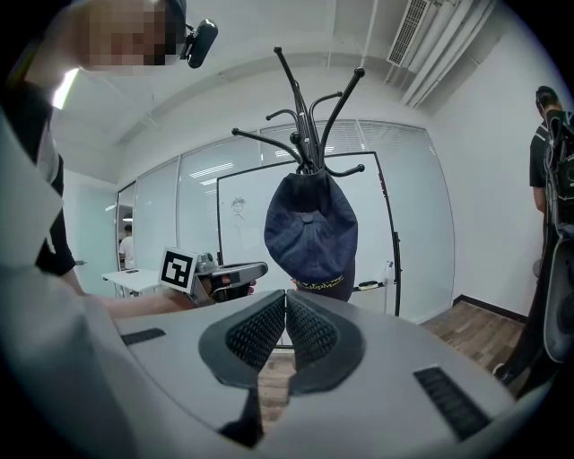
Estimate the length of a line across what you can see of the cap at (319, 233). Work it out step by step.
Physical size ~ 13.8 cm
Opposite edges: (264, 229), (357, 237)
Size in the image = sqrt((357 - 264)**2 + (237 - 229)**2) = 93 px
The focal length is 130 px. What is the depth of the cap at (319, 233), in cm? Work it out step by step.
Distance from the camera = focal length * physical size / size in the image = 130 * 13.8 / 93 = 19.3 cm
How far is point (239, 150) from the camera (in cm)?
128.9
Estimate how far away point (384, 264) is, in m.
0.730
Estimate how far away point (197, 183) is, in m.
1.308
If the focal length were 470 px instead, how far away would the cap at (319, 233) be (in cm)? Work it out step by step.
Distance from the camera = focal length * physical size / size in the image = 470 * 13.8 / 93 = 69.7 cm
